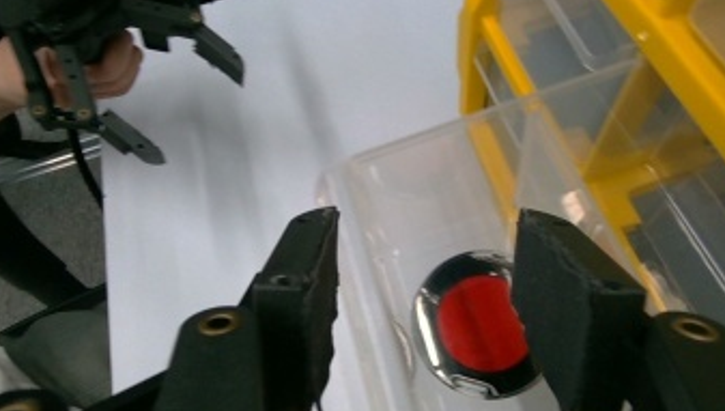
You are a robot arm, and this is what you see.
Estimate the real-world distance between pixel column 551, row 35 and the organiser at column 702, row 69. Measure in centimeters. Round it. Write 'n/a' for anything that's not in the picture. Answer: Roughly 9 cm
